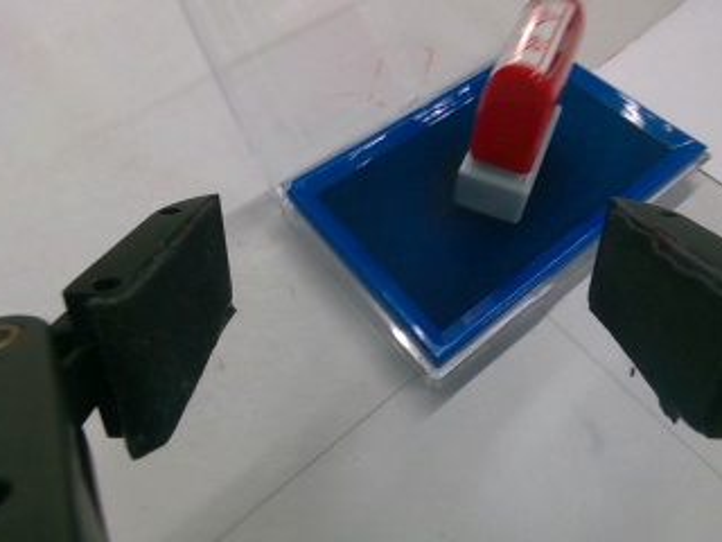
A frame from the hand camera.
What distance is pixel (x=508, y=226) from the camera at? Approximately 16.3 centimetres
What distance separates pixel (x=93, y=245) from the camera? Approximately 18.5 centimetres
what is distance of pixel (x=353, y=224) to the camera Approximately 16.7 centimetres
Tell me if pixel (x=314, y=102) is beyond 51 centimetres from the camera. No
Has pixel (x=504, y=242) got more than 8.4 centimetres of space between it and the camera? Yes
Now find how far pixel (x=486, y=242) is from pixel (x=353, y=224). Approximately 4.5 centimetres
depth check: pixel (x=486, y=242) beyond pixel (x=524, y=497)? Yes
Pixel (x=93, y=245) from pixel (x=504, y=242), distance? Approximately 14.8 centimetres
